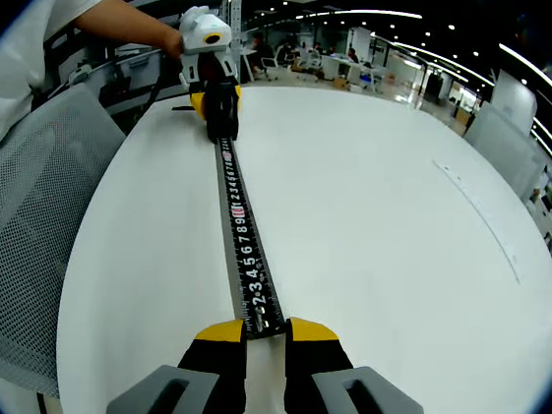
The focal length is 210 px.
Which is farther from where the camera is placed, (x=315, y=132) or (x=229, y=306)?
(x=315, y=132)

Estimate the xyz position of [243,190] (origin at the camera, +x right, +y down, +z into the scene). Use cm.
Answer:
(-3.3, -1.7, 20.8)

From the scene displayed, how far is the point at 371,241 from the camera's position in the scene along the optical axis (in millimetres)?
175

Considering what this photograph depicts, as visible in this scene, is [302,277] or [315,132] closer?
[302,277]

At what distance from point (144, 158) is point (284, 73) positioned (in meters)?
4.935

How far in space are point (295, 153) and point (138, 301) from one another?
251mm

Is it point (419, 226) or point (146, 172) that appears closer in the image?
point (419, 226)

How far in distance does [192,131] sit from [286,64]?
5.141 m

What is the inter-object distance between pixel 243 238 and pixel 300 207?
0.067m

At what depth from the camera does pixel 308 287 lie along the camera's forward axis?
0.470ft

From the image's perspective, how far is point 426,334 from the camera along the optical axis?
0.110 metres

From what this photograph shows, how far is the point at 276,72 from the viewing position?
13.480 feet

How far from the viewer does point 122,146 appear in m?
0.298

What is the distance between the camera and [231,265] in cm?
14.9

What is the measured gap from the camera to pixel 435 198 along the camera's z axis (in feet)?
0.761

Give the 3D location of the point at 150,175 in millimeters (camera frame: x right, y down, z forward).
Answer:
(-163, -43, 234)

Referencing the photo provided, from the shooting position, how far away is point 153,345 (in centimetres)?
9.7
